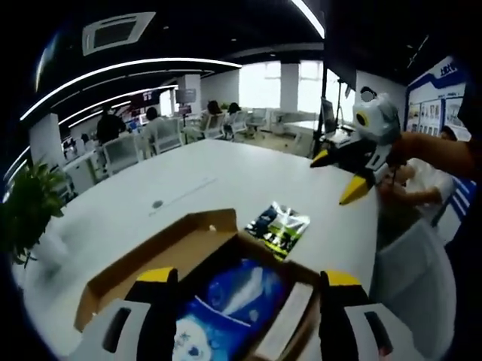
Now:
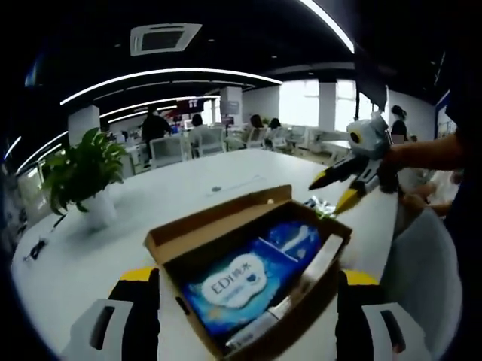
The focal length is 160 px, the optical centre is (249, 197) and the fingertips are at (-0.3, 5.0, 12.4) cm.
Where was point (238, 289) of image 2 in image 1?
out of view
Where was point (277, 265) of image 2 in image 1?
[223, 333]
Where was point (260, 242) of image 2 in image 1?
[197, 303]
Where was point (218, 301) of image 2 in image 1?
out of view
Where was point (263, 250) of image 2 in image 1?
[203, 313]
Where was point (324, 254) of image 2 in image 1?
[285, 320]
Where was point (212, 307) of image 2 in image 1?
out of view
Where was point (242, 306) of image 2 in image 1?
out of view
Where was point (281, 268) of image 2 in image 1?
[228, 337]
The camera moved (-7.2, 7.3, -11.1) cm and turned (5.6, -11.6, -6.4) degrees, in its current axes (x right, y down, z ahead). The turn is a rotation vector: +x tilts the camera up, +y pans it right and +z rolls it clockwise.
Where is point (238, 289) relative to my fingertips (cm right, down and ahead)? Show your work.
Match in image 1: out of view, so can't triangulate
Depth by eye ≈ 20.9 cm
Right of the camera ≈ -1.6 cm
Down from the camera ≈ 13.8 cm
Offset = (right, down, depth) - fingertips = (-1.6, 13.8, 20.9) - (-0.3, 5.0, 12.4) = (-1.3, 8.8, 8.5) cm
Is that point where the fingertips would close? no
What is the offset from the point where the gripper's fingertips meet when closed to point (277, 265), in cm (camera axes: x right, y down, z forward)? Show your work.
Match in image 1: (223, 333)
Lens distortion: too large to triangulate
Depth by eye ≈ 24.8 cm
Right of the camera ≈ 4.7 cm
Down from the camera ≈ 11.5 cm
Offset = (right, down, depth) - fingertips = (4.7, 11.5, 24.8) - (-0.3, 5.0, 12.4) = (5.0, 6.5, 12.4) cm
Is that point where the fingertips would close? no
